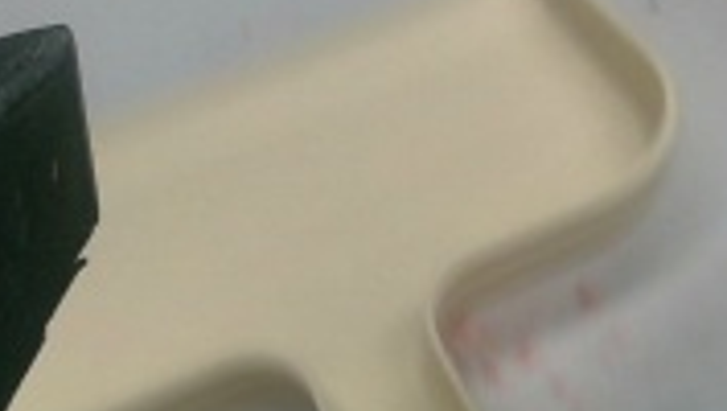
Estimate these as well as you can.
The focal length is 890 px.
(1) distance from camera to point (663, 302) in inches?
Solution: 9.1 inches.
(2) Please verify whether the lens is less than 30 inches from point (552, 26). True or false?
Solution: True.
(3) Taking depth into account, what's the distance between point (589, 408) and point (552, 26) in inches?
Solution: 5.9 inches.
